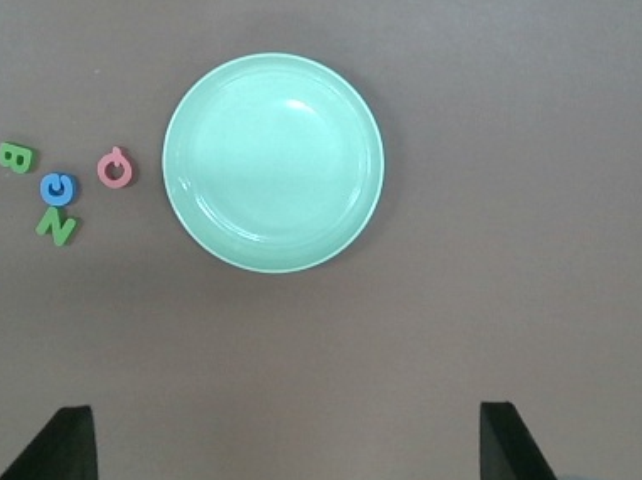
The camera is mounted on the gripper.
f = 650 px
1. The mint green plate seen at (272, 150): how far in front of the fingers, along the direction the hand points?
Estimated 0.446 m.
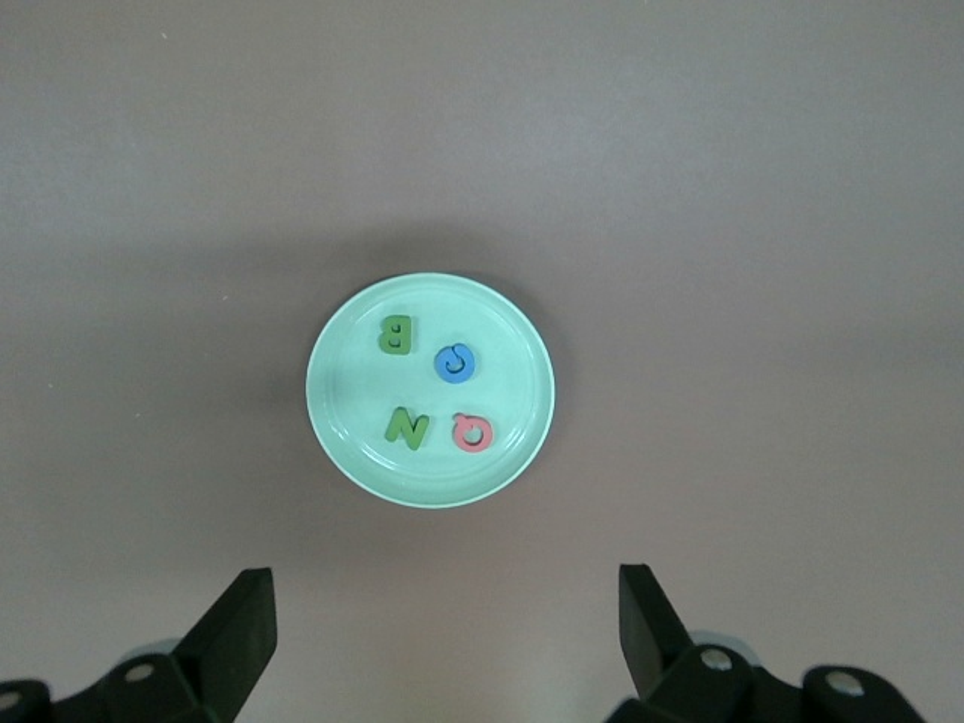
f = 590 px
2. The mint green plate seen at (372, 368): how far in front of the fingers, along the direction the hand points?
Estimated 0.322 m.
